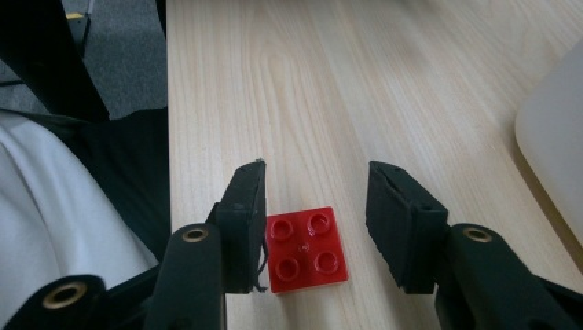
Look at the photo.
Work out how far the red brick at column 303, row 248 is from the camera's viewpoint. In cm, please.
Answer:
12.2 centimeters
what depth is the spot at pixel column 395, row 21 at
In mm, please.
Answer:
215 millimeters
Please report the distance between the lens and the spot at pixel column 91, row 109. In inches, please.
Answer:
12.8 inches
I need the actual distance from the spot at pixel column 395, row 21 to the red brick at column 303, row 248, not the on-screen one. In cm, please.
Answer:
18.1 centimeters
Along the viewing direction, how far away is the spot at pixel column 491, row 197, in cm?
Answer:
15.2 centimeters
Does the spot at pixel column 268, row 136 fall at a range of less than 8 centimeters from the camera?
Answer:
No
